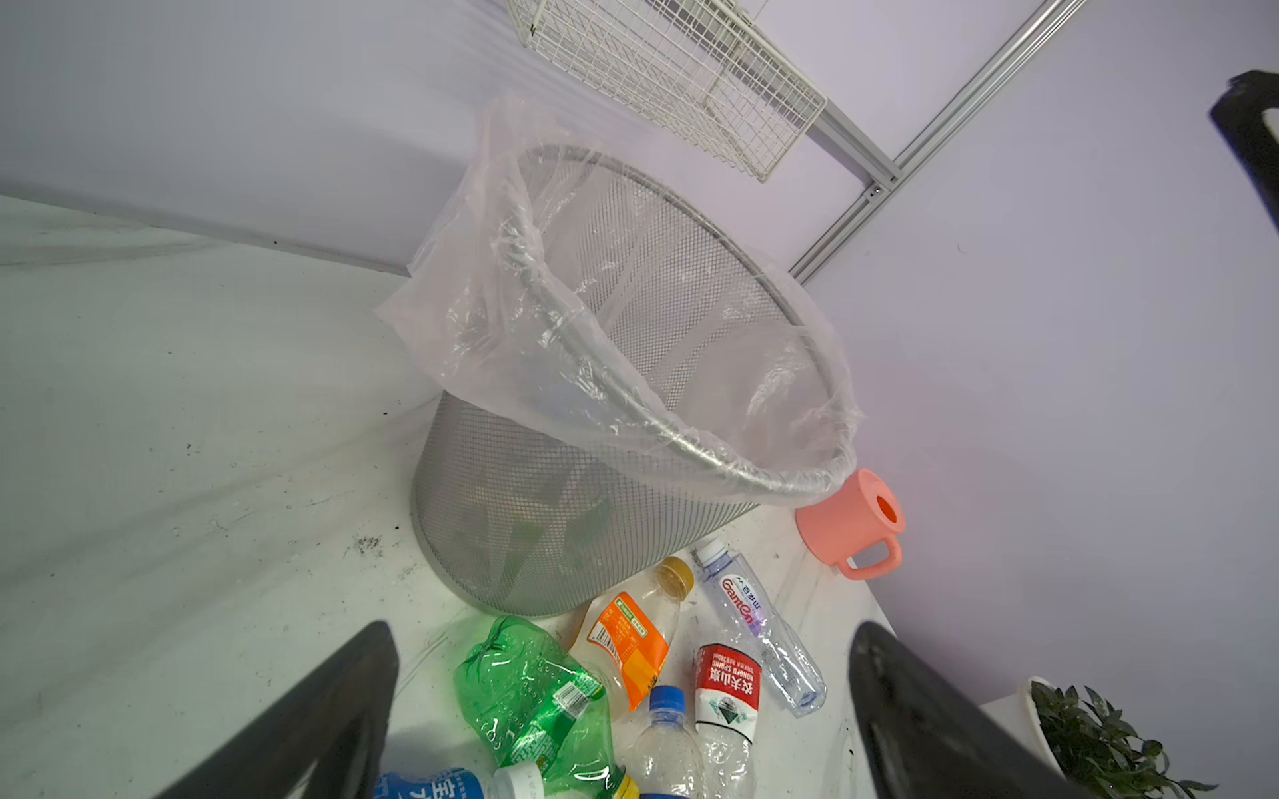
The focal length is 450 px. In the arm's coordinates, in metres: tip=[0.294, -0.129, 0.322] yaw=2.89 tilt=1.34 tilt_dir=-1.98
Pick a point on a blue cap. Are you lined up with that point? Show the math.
Blue cap: at (668, 697)
Going straight down, the gripper lands: below the picture
Gap right in the picture: about 0.209 m
Gap up in the picture: about 0.082 m
Picture right, in the arm's axes = (cos(yaw), sin(yaw)) = (cos(2.89), sin(2.89)) = (-0.969, 0.249)
Picture up, in the arm's axes = (-sin(yaw), cos(yaw)) = (-0.249, -0.969)
Move = gap right * picture right + gap up * picture up = 0.209 * (-0.969, 0.249) + 0.082 * (-0.249, -0.969) = (-0.223, -0.027) m
Goal = tip + move = (0.294, -0.129) + (-0.223, -0.027) = (0.071, -0.156) m
Length of the move = sqrt((-0.223)^2 + (-0.027)^2) = 0.225 m
Lined up (within 0.02 m)? 0.225 >= 0.02, so no
